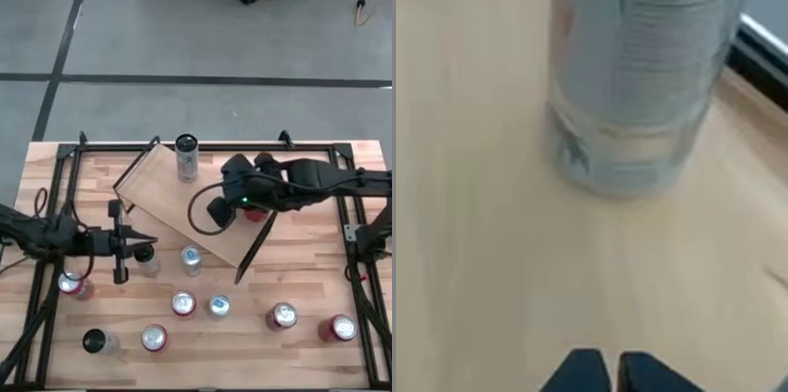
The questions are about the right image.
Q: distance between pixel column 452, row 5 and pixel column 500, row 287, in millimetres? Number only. 132
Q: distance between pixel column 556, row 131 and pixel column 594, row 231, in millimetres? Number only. 39
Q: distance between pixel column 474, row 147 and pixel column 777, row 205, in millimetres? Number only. 227
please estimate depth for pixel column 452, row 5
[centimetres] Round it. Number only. 34
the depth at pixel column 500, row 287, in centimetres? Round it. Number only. 27
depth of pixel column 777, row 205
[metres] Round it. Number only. 0.47
